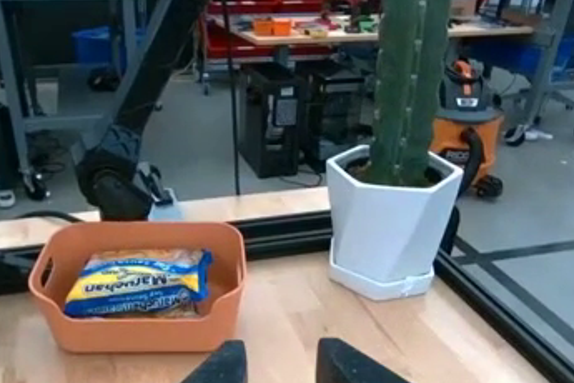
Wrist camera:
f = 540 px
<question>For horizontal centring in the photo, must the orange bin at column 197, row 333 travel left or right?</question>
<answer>Right.</answer>
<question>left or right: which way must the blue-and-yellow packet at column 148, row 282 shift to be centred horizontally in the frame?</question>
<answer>Right.</answer>
